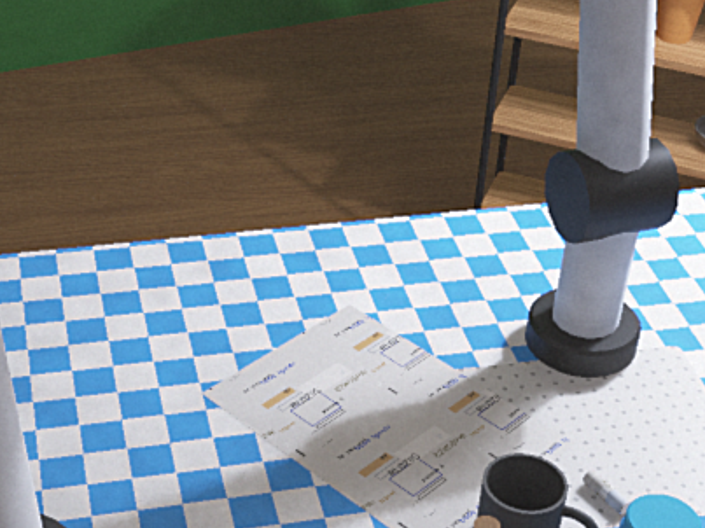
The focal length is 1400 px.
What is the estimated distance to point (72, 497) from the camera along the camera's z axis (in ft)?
4.064

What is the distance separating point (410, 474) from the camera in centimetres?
128.4

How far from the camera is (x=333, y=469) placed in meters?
1.284

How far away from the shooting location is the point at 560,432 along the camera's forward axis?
4.402 feet

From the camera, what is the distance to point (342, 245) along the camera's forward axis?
5.173ft

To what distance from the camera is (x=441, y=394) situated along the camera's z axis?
4.522 feet
